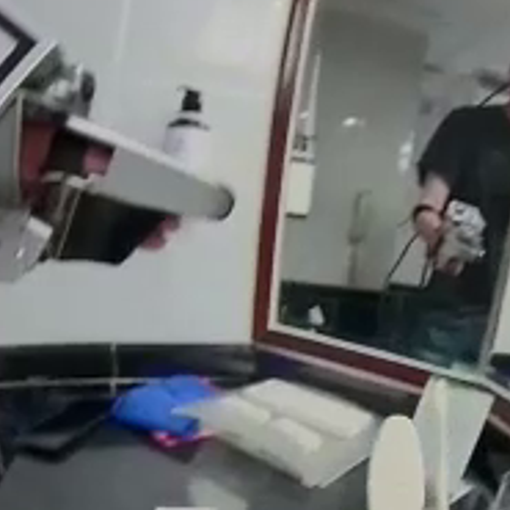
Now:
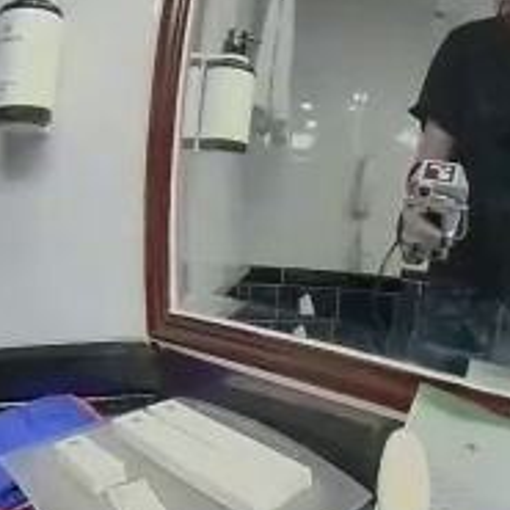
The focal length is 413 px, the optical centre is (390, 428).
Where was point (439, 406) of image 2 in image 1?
[439, 382]
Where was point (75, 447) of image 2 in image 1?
[231, 403]
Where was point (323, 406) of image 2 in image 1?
[375, 388]
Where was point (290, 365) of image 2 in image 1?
[350, 362]
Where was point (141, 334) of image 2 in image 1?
[247, 339]
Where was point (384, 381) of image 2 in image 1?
[409, 373]
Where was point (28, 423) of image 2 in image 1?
[170, 392]
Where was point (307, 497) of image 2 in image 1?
[368, 430]
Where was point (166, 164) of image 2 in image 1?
[273, 234]
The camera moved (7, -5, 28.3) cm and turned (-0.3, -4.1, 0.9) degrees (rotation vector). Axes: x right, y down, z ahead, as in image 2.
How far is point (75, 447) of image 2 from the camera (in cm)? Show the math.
In image 1: (231, 403)
Lens distortion: too large to triangulate
Depth ≈ 28.7 cm
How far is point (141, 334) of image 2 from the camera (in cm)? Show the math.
In image 1: (247, 339)
Lens distortion: too large to triangulate
Depth ≈ 41.2 cm
